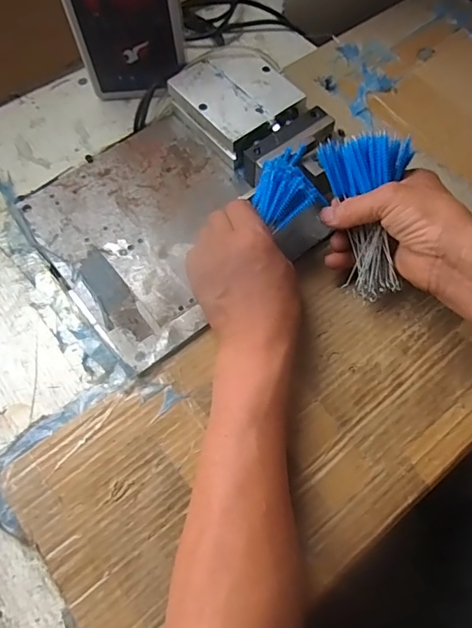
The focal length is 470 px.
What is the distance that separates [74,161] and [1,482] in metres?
0.330

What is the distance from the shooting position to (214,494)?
1.017ft

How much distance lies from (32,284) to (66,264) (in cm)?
4.0

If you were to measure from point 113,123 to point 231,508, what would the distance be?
43.5 cm

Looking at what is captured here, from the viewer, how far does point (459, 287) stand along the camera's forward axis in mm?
340

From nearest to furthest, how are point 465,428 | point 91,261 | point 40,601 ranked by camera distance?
point 40,601 → point 465,428 → point 91,261

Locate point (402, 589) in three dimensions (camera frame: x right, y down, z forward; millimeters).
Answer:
(159, 263, 447)

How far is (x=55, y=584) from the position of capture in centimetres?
33.7

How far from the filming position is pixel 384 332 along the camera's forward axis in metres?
0.415

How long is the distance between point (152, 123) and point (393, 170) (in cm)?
28.2

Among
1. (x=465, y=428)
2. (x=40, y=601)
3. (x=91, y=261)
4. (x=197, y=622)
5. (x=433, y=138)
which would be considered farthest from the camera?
(x=433, y=138)

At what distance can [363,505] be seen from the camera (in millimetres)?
355

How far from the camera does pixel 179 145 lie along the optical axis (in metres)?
0.502

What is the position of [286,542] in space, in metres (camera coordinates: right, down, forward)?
(0.033, 0.150, 0.308)

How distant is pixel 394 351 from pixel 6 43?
0.532 m

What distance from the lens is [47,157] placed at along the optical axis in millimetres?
514

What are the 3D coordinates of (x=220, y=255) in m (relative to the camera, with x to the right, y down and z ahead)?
(-0.013, -0.047, 0.373)

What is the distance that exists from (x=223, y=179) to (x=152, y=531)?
13.15 inches

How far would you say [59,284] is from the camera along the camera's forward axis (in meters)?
0.442

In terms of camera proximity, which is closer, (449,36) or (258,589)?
(258,589)

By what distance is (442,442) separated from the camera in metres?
0.376

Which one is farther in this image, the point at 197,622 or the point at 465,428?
the point at 465,428

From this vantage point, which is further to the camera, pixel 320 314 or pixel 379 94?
pixel 379 94
